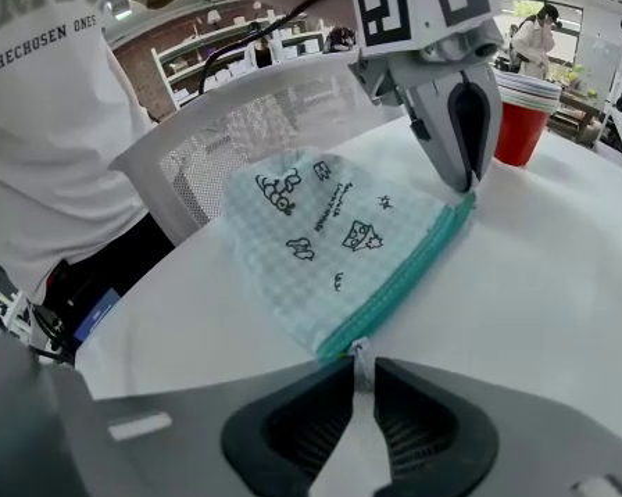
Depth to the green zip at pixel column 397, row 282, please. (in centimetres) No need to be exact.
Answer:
12
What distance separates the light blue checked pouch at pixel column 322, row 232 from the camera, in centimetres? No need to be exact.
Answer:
16
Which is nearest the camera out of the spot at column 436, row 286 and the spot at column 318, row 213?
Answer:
spot at column 436, row 286
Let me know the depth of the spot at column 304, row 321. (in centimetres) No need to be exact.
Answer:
12
